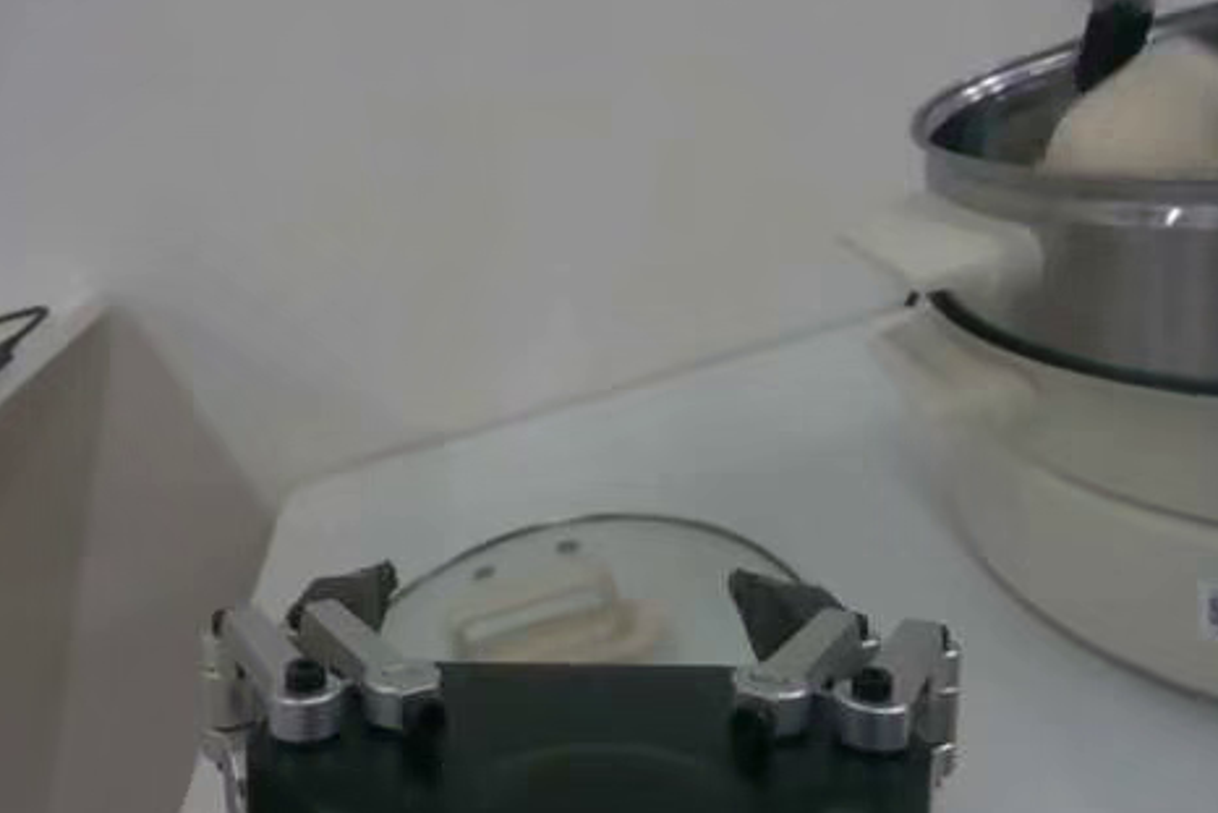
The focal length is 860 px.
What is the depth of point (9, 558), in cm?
75.2
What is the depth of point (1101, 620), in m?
0.36
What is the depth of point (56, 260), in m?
0.66
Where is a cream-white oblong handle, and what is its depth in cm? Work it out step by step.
Pixel: (931, 244)
Opposite edges: (866, 222), (1034, 280)
Apparent size = √((1034 − 866)² + (280 − 222)²) = 178 px
Real size ≈ 7.3 cm
Distance from the camera = focal length × real size / apparent size = 860 × 7.3 / 178 = 35.3 cm
